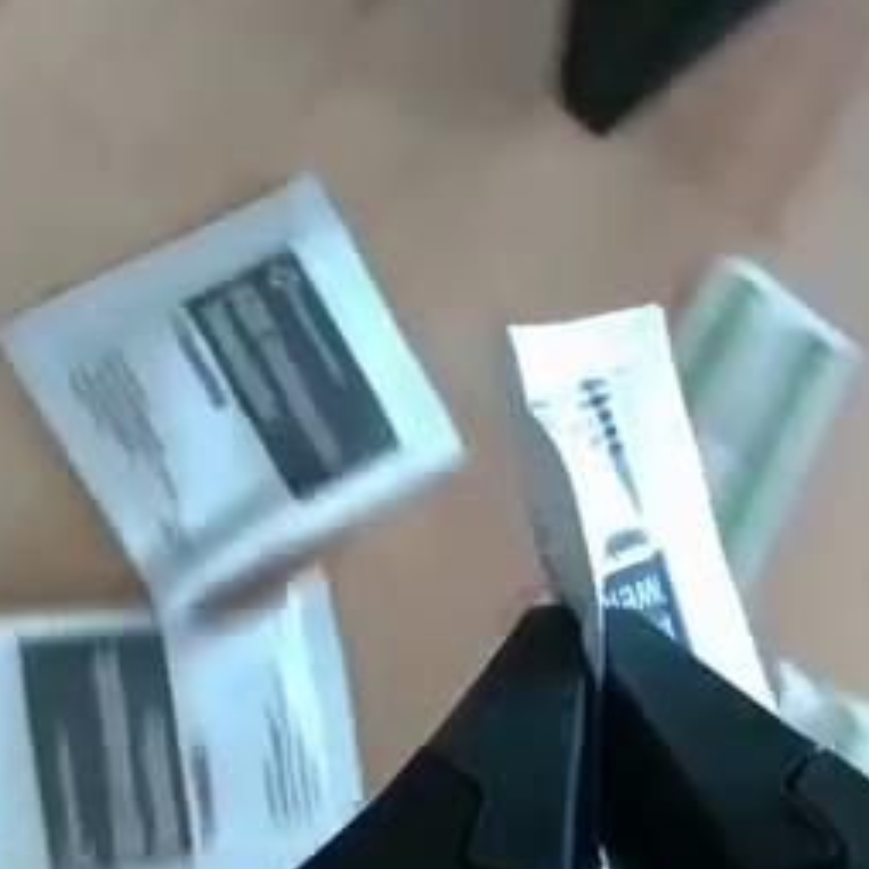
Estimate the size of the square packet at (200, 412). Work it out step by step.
Physical size ≈ 5.6 cm
Endpoints: (83, 478), (388, 309)
Apparent size = √((388 - 83)² + (478 - 309)²) = 349 px
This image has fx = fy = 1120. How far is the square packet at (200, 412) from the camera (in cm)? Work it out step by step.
Depth = focal length · physical size / apparent size = 1120 · 5.6 / 349 = 18.0 cm
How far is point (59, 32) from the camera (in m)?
0.17
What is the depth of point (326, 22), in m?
0.19
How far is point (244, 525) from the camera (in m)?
0.17
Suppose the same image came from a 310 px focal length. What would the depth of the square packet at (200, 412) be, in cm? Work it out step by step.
Depth = focal length · physical size / apparent size = 310 · 5.6 / 349 = 5.0 cm
